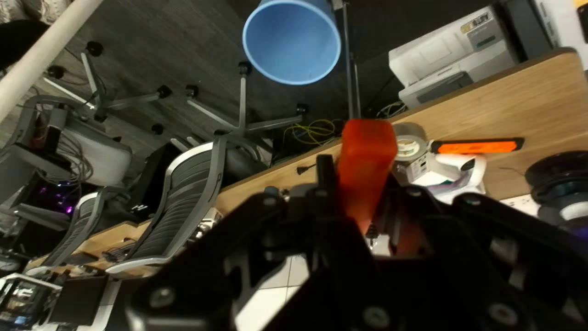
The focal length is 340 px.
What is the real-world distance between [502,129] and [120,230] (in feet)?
7.44

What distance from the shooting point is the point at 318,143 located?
2.44 m

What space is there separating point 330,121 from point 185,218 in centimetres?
119.0

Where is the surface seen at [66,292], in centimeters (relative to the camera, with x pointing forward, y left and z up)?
(362.6, 246.6, -134.8)

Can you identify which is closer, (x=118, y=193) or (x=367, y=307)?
(x=367, y=307)

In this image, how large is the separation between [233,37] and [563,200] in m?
1.70

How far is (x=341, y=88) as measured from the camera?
2.09m

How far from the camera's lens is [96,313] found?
3.21 m

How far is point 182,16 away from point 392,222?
2.01m

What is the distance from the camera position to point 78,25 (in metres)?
0.66

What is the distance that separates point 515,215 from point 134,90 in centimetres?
260.4

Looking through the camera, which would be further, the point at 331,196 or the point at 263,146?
the point at 263,146

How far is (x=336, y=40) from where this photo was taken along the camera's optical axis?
14.53 inches

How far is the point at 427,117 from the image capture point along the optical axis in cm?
88.5

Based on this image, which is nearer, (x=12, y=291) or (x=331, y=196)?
(x=331, y=196)

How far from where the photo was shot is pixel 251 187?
1.45 meters

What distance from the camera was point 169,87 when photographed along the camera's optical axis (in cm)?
229.9

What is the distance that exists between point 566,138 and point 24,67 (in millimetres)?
1192

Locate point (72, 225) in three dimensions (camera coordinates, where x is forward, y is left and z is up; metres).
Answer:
(2.940, 1.944, -0.516)

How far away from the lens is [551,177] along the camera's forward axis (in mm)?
894

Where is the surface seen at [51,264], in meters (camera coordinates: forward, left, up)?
(2.797, 2.028, -0.808)

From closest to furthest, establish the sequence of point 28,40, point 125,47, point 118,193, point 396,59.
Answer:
point 396,59, point 28,40, point 125,47, point 118,193

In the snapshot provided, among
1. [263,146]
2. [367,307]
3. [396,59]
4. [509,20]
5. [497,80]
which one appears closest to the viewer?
[367,307]
